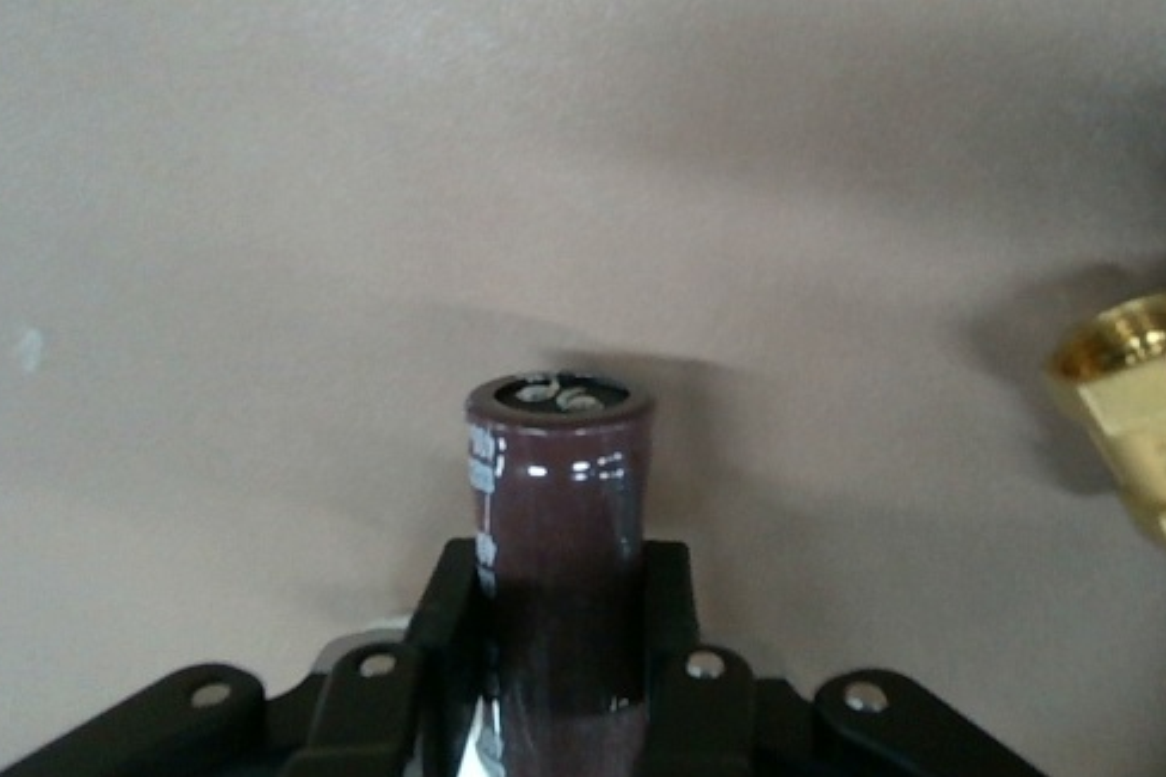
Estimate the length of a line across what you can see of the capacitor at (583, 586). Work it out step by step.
Actual size ≈ 2.5 cm
Endpoints: (481, 586), (641, 586)
Apparent size = 641 - 481 = 160 px
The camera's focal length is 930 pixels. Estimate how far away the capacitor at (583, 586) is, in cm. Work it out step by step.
Distance = focal length * actual size / apparent size = 930 * 2.5 / 160 = 14.5 cm
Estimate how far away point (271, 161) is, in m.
0.17
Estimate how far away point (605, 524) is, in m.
0.14
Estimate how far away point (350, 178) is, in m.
0.17
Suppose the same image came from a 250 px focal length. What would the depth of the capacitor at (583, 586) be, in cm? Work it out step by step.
Distance = focal length * actual size / apparent size = 250 * 2.5 / 160 = 3.9 cm
